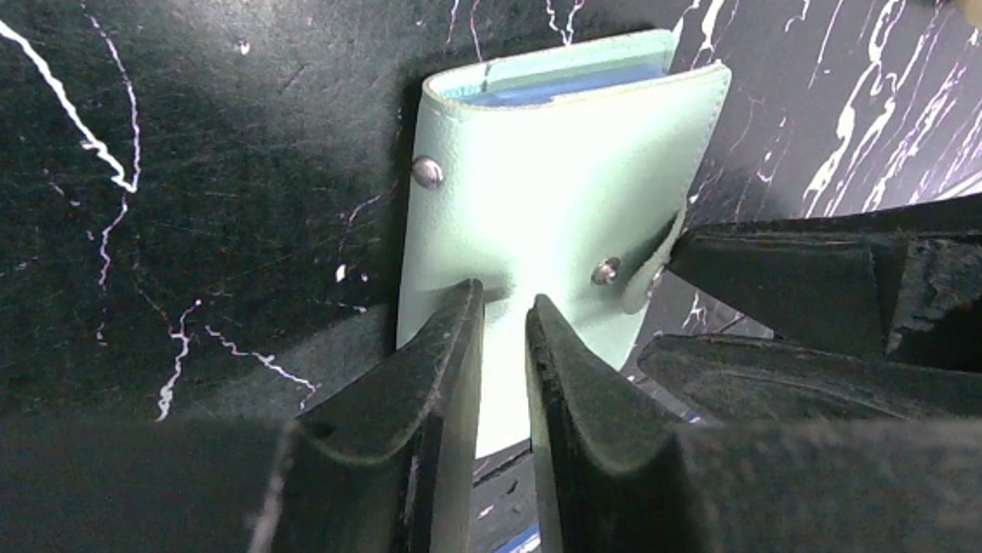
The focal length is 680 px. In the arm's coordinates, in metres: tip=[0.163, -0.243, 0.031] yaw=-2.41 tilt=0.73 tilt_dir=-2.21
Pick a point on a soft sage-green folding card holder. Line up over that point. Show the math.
Soft sage-green folding card holder: at (562, 153)
Where the gripper would land: (498, 299)
Error right in the picture ~ 0.014 m
Error up in the picture ~ 0.034 m
Picture right, in the arm's axes = (cos(yaw), sin(yaw)) = (cos(-2.41), sin(-2.41)) = (-0.744, -0.668)
Picture up, in the arm's axes = (-sin(yaw), cos(yaw)) = (0.668, -0.744)
Move = error right * picture right + error up * picture up = 0.014 * (-0.744, -0.668) + 0.034 * (0.668, -0.744) = (0.012, -0.035) m
Goal = tip + move = (0.163, -0.243) + (0.012, -0.035) = (0.175, -0.278) m
Length of the move = sqrt(0.012**2 + (-0.035)**2) = 0.037 m
Already lined up (within 0.02 m)? 0.037 >= 0.02, so no
